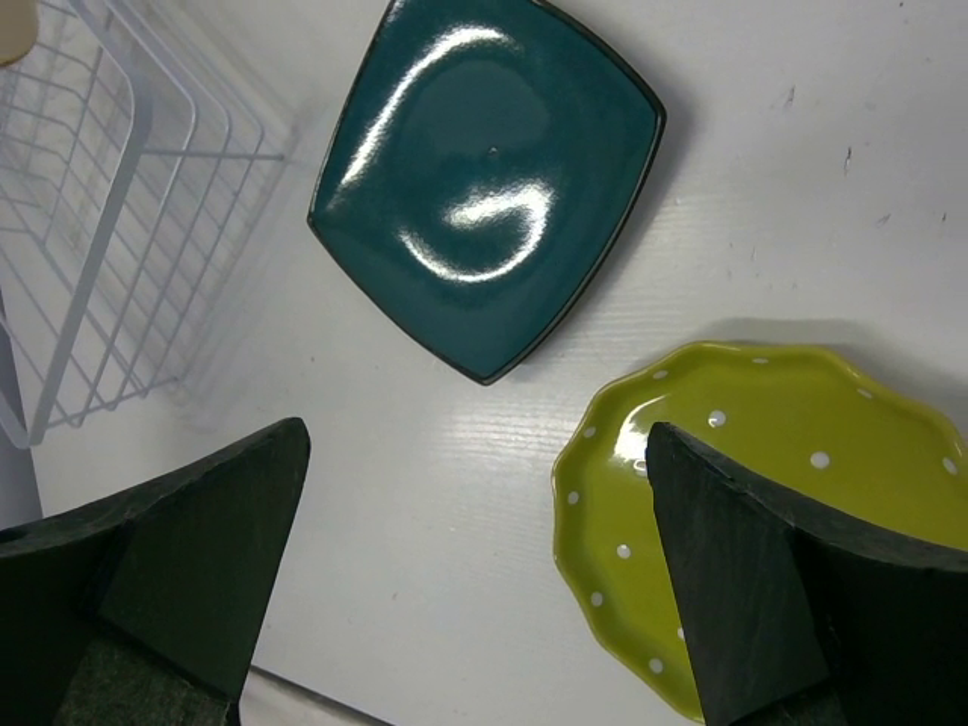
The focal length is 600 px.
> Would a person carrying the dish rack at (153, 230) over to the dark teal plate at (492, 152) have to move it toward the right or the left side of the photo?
Right
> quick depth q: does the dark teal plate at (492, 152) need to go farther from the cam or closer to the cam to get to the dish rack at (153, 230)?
Farther
